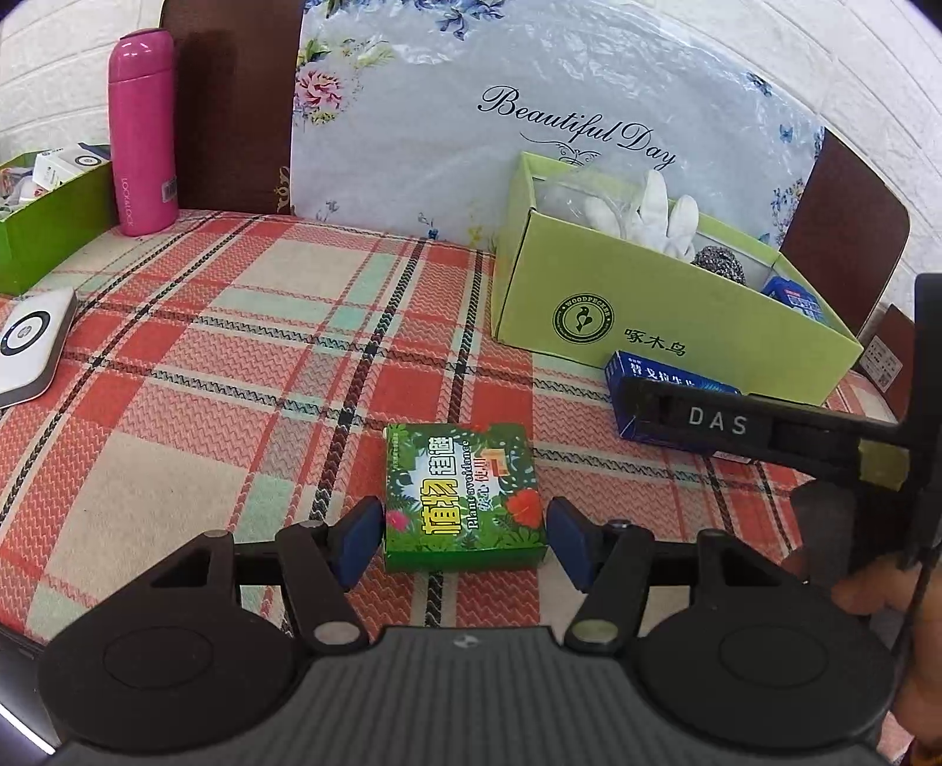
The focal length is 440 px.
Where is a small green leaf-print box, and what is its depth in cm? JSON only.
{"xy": [462, 495], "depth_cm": 15.5}
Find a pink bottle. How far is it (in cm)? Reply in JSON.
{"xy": [144, 129], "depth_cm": 24.1}
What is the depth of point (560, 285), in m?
0.232
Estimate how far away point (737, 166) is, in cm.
30.0
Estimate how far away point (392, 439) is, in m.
0.167
